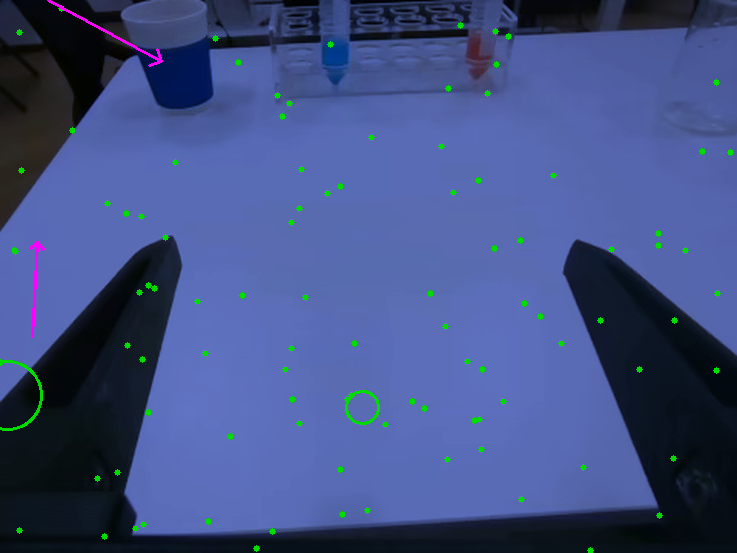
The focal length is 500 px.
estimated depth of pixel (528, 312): 304 mm
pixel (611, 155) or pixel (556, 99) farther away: Pixel (556, 99)
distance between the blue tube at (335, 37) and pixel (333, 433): 386 mm
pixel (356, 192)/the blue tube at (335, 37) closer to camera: Pixel (356, 192)
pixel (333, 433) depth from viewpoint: 242 mm
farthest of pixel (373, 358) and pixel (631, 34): Pixel (631, 34)
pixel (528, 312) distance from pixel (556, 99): 305 mm
